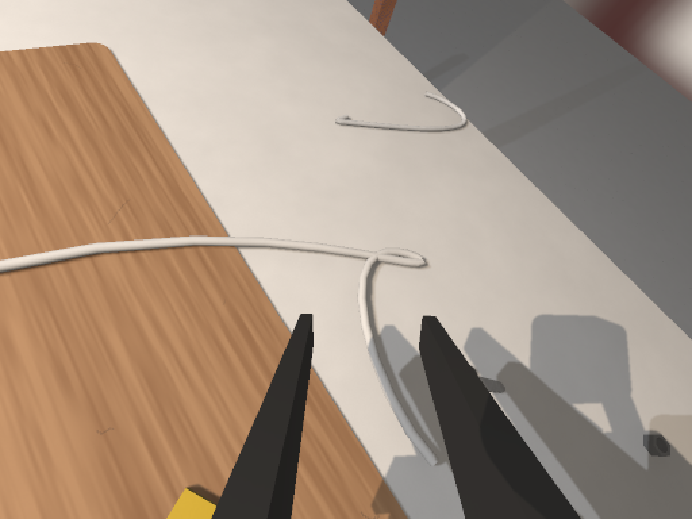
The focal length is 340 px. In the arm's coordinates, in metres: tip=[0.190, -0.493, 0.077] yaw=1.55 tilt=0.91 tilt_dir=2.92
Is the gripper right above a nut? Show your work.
Nut: pixel (656, 445)
Where the gripper would land, going straight down: (330, 363)
Gap right in the picture ~ 0.218 m
Gap up in the picture ~ -0.038 m
Picture right, in the arm's axes = (cos(yaw), sin(yaw)) = (cos(1.55), sin(1.55)) = (0.021, 1.000)
Picture up, in the arm's axes = (-sin(yaw), cos(yaw)) = (-1.000, 0.021)
Move = gap right * picture right + gap up * picture up = 0.218 * (0.021, 1.000) + (-0.038) * (-1.000, 0.021) = (0.043, 0.217) m
Target = tip + move = (0.190, -0.493) + (0.043, 0.217) = (0.233, -0.276) m
Length of the move = sqrt(0.043**2 + 0.217**2) = 0.221 m
Lined up (within 0.02 m)? 0.221 >= 0.02, so no
